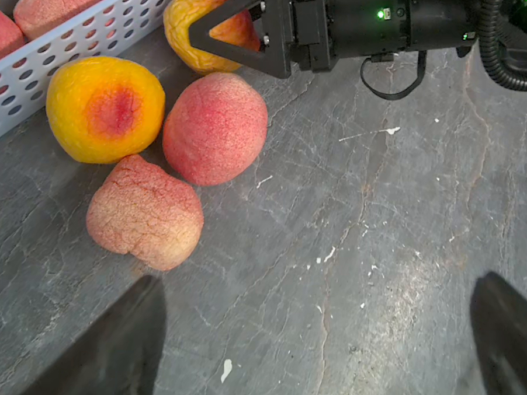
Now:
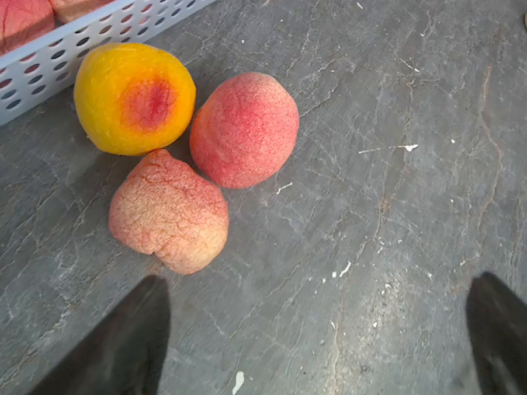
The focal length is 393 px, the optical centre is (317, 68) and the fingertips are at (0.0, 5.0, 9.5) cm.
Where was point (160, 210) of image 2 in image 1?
[130, 211]
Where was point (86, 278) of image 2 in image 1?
[73, 282]
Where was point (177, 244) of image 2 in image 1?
[149, 242]
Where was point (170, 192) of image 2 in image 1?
[140, 193]
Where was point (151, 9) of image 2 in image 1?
[115, 22]
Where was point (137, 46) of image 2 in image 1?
[101, 59]
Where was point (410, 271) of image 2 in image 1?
[397, 251]
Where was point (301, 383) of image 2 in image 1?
[289, 366]
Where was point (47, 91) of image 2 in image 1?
[24, 111]
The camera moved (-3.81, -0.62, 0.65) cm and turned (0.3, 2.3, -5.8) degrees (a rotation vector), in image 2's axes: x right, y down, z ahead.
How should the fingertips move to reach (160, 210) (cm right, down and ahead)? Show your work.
In image 1: (130, 211)
Lens distortion: small
With the camera's turn undone = (130, 211) rotated by (-0.3, -2.3, 5.8) degrees = (96, 195)
Disparity in x = 96 - 160 = -64 px
Pixels from centre = 96 - 317 = -221 px
Depth = (focal length · move right - pixels from centre · move ahead) / disparity = (393 · (-3.81) - (-221) · 0.65) / (-64) = (-1497.33 - (-143.65)) / (-64) = -1353.68 / (-64) = 21.2 cm
Right of the camera ≈ -8.4 cm
Down from the camera ≈ 7.2 cm
Offset = (right, down, depth) - fingertips = (-8.4, 7.2, 21.2) - (0.0, 5.0, 9.5) = (-8.4, 2.2, 11.7) cm
Between the fingers? no
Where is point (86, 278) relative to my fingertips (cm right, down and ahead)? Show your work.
In image 1: (73, 282)
Lens distortion: small
With the camera's turn undone = (73, 282) rotated by (-0.3, -2.3, 5.8) degrees = (28, 263)
Disparity in x = 28 - 86 = -58 px
Pixels from centre = 28 - 317 = -289 px
Depth = (focal length · move right - pixels from centre · move ahead) / disparity = (393 · (-3.81) - (-289) · 0.65) / (-58) = (-1497.33 - (-187.85)) / (-58) = -1309.48 / (-58) = 22.6 cm
Right of the camera ≈ -13.3 cm
Down from the camera ≈ 11.3 cm
Offset = (right, down, depth) - fingertips = (-13.3, 11.3, 22.6) - (0.0, 5.0, 9.5) = (-13.3, 6.3, 13.1) cm
Between the fingers? no
